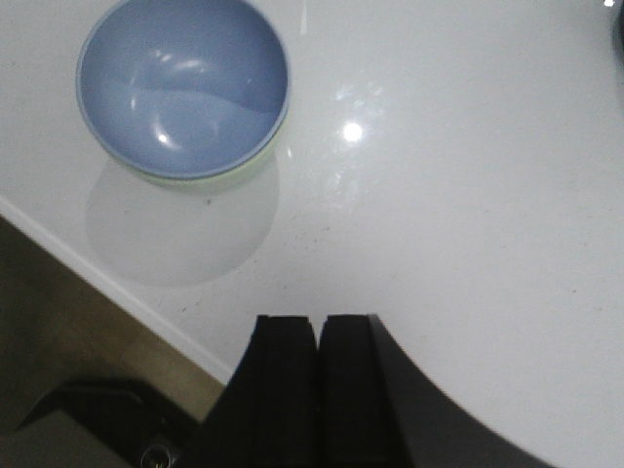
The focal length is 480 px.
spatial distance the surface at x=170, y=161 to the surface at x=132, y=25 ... 0.094 meters
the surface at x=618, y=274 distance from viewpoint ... 0.351 meters
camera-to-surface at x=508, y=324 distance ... 0.335 meters
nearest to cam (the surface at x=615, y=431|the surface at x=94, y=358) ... The surface at x=615, y=431
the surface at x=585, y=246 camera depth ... 0.359 meters
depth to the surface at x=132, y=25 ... 0.331 meters
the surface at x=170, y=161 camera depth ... 0.350 meters
